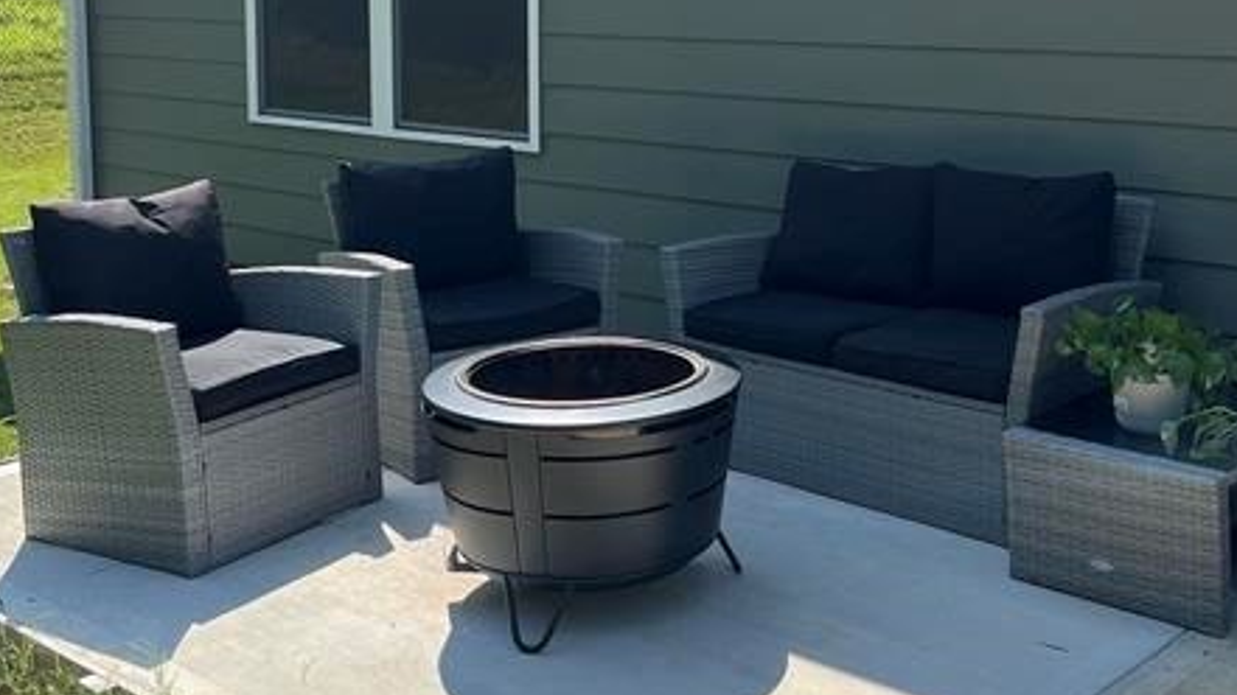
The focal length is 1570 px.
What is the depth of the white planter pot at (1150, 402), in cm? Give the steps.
Endpoints: (1111, 404), (1188, 404)
Physical size ≈ 17.2 cm
Size in the image = 1188 − 1111 = 77 px
Depth = focal length × physical size ÷ size in the image = 1570 × 17.2 ÷ 77 = 350.7 cm
